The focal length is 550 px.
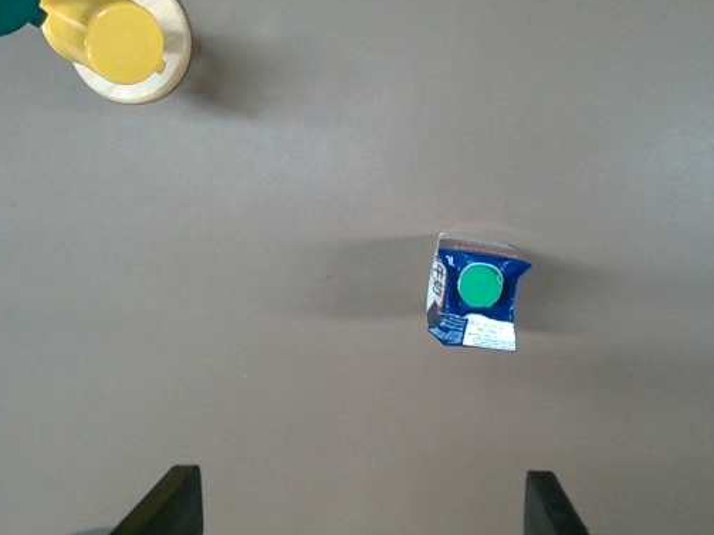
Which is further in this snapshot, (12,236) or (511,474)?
(12,236)

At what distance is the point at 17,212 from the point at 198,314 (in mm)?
239

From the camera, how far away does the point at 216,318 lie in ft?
2.127

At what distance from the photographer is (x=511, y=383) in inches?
23.95

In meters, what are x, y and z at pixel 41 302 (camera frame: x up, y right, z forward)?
(-0.043, -0.372, 0.676)

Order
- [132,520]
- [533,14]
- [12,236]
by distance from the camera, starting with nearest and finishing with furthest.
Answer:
[132,520] → [533,14] → [12,236]

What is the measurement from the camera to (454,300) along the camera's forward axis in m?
0.408

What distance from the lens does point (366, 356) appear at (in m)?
0.629

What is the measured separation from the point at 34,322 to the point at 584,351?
64.3 centimetres

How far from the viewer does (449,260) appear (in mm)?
414

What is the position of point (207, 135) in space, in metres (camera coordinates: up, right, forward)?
(0.144, -0.162, 0.624)

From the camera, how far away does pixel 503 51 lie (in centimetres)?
56.9

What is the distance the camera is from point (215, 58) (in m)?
0.612

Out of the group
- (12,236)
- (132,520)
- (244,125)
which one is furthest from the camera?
(12,236)

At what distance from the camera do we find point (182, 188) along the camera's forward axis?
63.5cm

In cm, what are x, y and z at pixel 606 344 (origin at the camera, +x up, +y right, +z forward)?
(-8.5, 27.8, 58.8)

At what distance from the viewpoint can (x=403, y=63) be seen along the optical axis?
58.5cm

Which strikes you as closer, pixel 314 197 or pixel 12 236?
pixel 314 197

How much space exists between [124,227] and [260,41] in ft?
0.847

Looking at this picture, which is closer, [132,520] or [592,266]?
[132,520]

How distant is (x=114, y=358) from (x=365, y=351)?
11.88 inches

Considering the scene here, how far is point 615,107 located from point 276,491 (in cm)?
58.2

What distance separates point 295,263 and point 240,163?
0.124 meters
